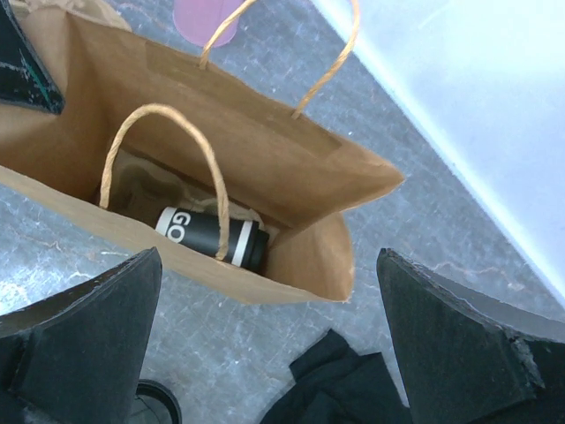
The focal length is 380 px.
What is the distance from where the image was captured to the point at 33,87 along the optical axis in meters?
0.243

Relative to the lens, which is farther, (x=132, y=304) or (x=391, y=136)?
(x=391, y=136)

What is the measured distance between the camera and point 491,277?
0.677 metres

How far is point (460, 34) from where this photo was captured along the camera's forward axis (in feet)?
1.928

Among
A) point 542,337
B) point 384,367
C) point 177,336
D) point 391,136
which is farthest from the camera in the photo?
point 391,136

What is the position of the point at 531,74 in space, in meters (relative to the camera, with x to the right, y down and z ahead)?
(0.357, -0.197, 0.552)

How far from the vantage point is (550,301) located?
27.79 inches

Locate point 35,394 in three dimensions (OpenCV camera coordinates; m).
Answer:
(-0.046, 0.034, 0.069)

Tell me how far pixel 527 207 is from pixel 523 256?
98 mm

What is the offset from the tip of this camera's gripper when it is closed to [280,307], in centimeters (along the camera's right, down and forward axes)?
(0.2, 12.0, 39.9)

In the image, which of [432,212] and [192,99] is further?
[432,212]

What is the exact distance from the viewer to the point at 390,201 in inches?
25.69

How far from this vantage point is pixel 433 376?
100mm

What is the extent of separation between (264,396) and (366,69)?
578 millimetres

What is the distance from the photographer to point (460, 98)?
0.650 meters

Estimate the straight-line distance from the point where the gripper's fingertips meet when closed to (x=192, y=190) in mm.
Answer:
331

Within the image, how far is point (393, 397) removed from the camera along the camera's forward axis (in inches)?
20.40

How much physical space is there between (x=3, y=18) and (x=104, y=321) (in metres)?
0.212

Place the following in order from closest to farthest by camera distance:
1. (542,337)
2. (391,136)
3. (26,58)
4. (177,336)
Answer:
(542,337) → (26,58) → (177,336) → (391,136)

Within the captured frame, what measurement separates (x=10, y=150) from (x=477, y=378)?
0.294 m

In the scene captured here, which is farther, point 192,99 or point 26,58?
point 192,99

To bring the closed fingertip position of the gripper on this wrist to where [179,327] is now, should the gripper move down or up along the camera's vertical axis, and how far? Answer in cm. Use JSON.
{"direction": "down", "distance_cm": 13.5}

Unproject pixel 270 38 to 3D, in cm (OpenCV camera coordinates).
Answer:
(-2.1, -30.2, 66.2)

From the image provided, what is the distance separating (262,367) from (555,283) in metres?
0.573

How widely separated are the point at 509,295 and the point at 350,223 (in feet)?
1.069

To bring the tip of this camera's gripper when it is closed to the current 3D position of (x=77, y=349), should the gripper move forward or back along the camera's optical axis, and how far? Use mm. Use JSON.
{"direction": "back", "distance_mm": 66}

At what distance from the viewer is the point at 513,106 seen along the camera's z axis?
0.596 meters
